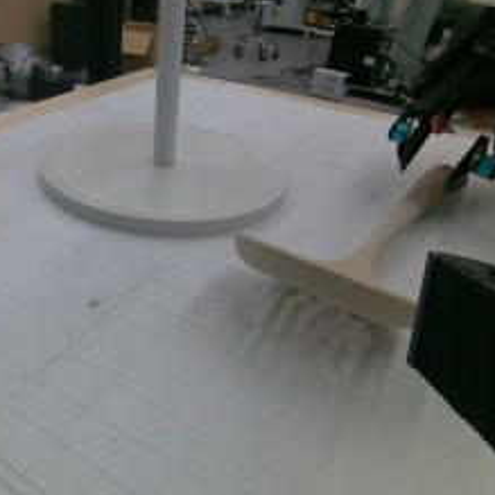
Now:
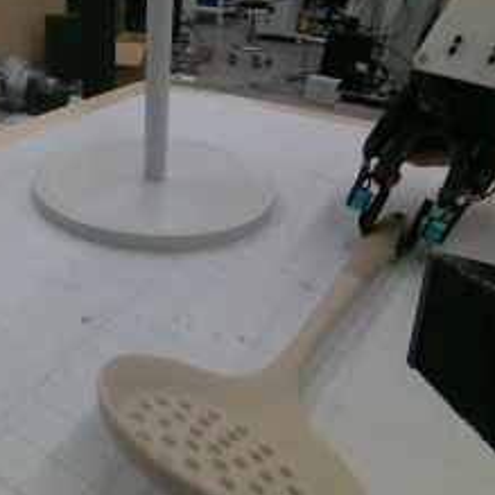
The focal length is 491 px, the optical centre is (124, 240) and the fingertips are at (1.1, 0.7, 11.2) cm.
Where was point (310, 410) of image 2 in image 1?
[322, 398]
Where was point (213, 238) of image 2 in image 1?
[223, 224]
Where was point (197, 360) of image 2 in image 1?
[208, 346]
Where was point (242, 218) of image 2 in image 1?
[253, 204]
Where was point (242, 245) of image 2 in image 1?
[253, 231]
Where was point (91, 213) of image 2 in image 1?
[99, 196]
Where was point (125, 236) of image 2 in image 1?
[133, 220]
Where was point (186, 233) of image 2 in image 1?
[195, 219]
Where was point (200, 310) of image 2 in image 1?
[210, 296]
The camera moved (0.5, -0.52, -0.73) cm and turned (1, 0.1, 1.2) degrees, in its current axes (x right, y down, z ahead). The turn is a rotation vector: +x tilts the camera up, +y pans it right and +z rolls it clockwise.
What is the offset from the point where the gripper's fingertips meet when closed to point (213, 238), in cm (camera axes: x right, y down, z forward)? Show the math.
Same point in image 1: (223, 224)
Lens distortion: small
With the camera's turn undone = (223, 224) rotated by (-1, -0.1, -1.2) degrees = (222, 231)
Disparity in x = 222 − 213 = 9 px, too small to triangulate
Depth by eye ≈ 35.2 cm
Right of the camera = (x − centre x) × depth ÷ focal length = (213 − 124) × 35.2 ÷ 491 = 6.4 cm
Down from the camera = (y − centre y) × depth ÷ focal length = (238 − 240) × 35.2 ÷ 491 = -0.1 cm
From the fingertips = (right, down, depth) − fingertips = (6.4, -0.1, 35.2) − (1.1, 0.7, 11.2) = (5.3, -0.8, 24.0) cm
Between the fingers? no
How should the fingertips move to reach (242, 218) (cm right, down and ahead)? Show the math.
Same point in image 1: (253, 204)
Lens distortion: small
With the camera's turn undone = (253, 204) rotated by (-1, -0.1, -1.2) degrees = (251, 210)
Disparity in x = 251 − 242 = 9 px, too small to triangulate
Depth by eye ≈ 36.9 cm
Right of the camera = (x − centre x) × depth ÷ focal length = (242 − 124) × 36.9 ÷ 491 = 8.9 cm
Down from the camera = (y − centre y) × depth ÷ focal length = (218 − 240) × 36.9 ÷ 491 = -1.7 cm
From the fingertips = (right, down, depth) − fingertips = (8.9, -1.7, 36.9) − (1.1, 0.7, 11.2) = (7.8, -2.4, 25.7) cm
Between the fingers? no
